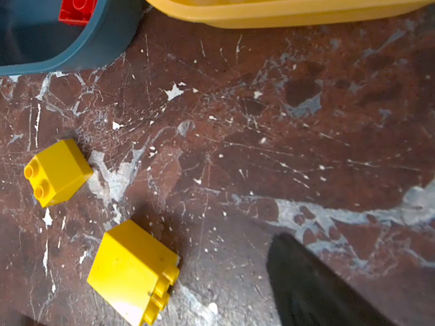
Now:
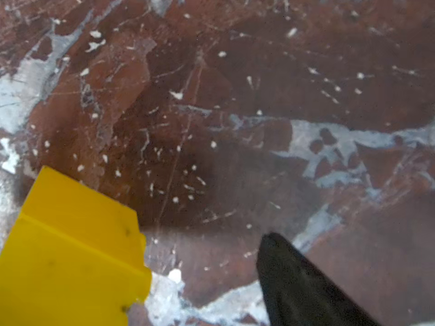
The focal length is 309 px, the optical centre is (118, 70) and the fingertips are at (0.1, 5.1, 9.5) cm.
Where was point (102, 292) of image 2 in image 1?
[139, 282]
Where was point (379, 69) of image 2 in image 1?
[336, 162]
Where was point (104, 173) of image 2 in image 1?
[163, 228]
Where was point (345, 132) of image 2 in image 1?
[320, 210]
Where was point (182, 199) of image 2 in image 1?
[210, 250]
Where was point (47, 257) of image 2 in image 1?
[115, 256]
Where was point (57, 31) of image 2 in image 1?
[135, 147]
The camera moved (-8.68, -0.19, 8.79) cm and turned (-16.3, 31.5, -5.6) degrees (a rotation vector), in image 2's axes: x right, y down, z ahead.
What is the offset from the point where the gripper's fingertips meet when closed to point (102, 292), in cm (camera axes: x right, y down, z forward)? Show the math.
In image 1: (139, 282)
Lens distortion: small
Without the rotation = (139, 282) rotated by (16.3, -31.5, 5.6) degrees = (-52, 181)
Shift in x = -52 - 102 = -154 px
Pixels from centre = -52 - 118 = -170 px
Depth = (focal length · move right - pixels from centre · move ahead) / shift = (309 · (-8.68) - (-170) · 8.79) / (-154) = (-2682.12 - (-1494.3)) / (-154) = -1187.82 / (-154) = 7.7 cm
Right of the camera ≈ -0.4 cm
Down from the camera ≈ 5.2 cm
From the fingertips = (right, down, depth) - fingertips = (-0.4, 5.2, 7.7) - (0.1, 5.1, 9.5) = (-0.5, 0.1, -1.8) cm
Would closing now pinch that exact spot? yes
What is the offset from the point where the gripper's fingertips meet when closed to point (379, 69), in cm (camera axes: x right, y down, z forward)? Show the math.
In image 1: (336, 162)
Lens distortion: small
Without the rotation = (336, 162) rotated by (16.3, -31.5, 5.6) degrees = (130, 71)
Shift in x = 130 - 379 = -249 px
Pixels from centre = 130 - 118 = 12 px
Depth = (focal length · move right - pixels from centre · move ahead) / shift = (309 · (-8.68) - 12 · 8.79) / (-249) = (-2682.12 - 105.48) / (-249) = -2787.6 / (-249) = 11.2 cm
Right of the camera = (x - centre x) · depth / focal length = (379 - 118) · 11.2 / 309 = 9.5 cm
Down from the camera = (y - centre y) · depth / focal length = (69 - 70) · 11.2 / 309 = 0.0 cm
From the fingertips = (right, down, depth) - fingertips = (9.5, 0.0, 11.2) - (0.1, 5.1, 9.5) = (9.4, -5.1, 1.7) cm
Would closing now pinch that exact spot? no
